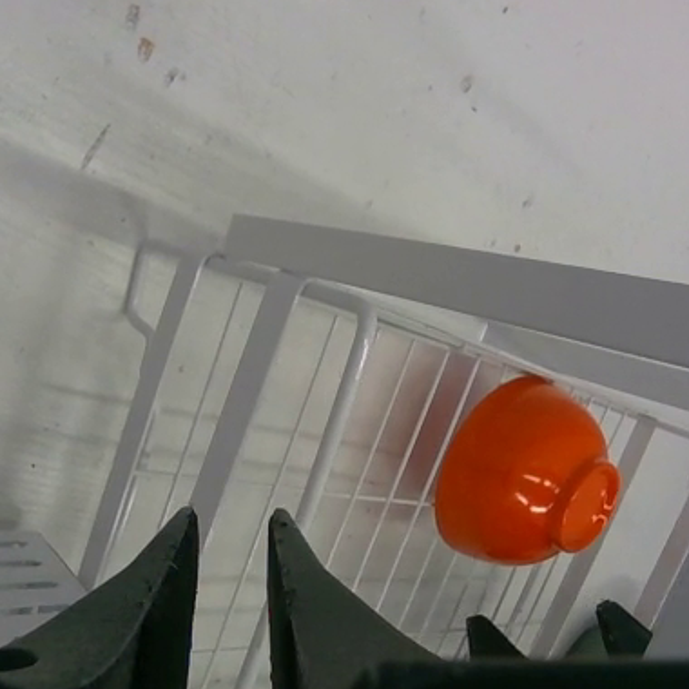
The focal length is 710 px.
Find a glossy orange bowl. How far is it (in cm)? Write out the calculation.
Location: (530, 483)
Edge pixels: (490, 560), (570, 399)
Size in the image = sqrt((570 - 490)**2 + (560 - 399)**2) = 180 px
True size ~ 9.5 cm
Distance = focal length * true size / size in the image = 710 * 9.5 / 180 = 37.5 cm
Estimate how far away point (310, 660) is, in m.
0.076
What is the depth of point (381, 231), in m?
0.355
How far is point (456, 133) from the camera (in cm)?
36.0
